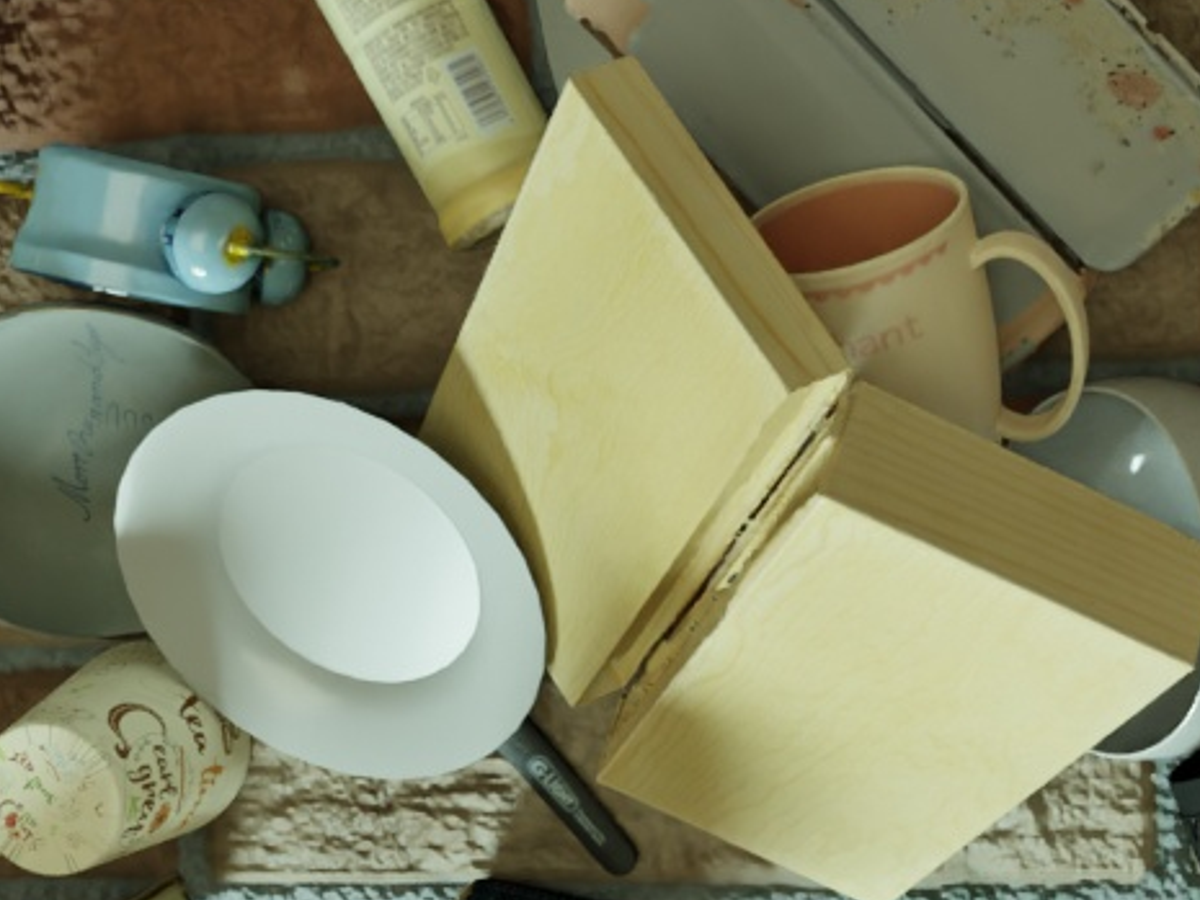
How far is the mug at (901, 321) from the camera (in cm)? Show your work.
Endpoints: (777, 198), (1070, 417)
True span ≈ 12.4 cm
Apparent span = √((1070 − 777)² + (417 − 198)²) = 366 px
Focal length ≈ 2370 px
Depth = focal length × true span ÷ apparent span = 2370 × 12.4 ÷ 366 = 80.3 cm
